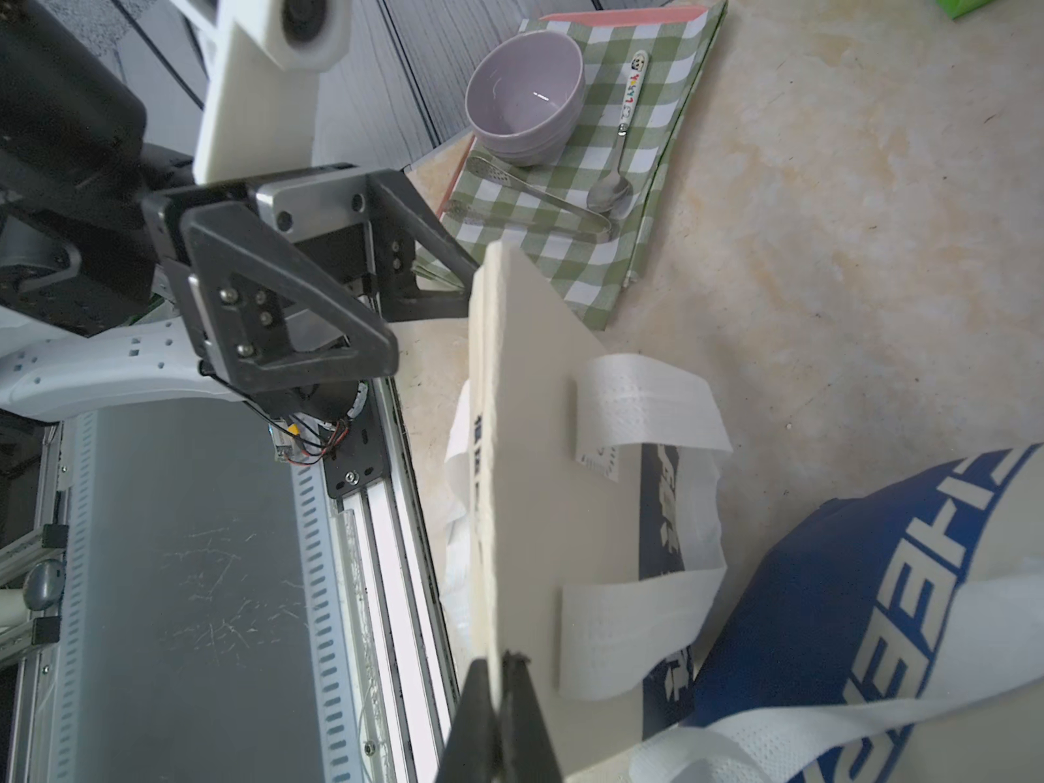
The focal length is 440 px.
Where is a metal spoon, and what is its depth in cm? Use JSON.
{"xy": [614, 186], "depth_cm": 39.6}
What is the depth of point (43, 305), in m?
0.24
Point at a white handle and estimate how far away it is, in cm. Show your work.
Location: (641, 55)
Endpoints: (619, 134), (642, 50)
Size in the image = √((642 − 619)² + (134 − 50)²) = 87 px
Physical size ≈ 8.4 cm
Distance = focal length × physical size ÷ size in the image = 440 × 8.4 ÷ 87 = 42.5 cm
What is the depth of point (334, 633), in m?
0.40
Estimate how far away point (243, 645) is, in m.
0.44
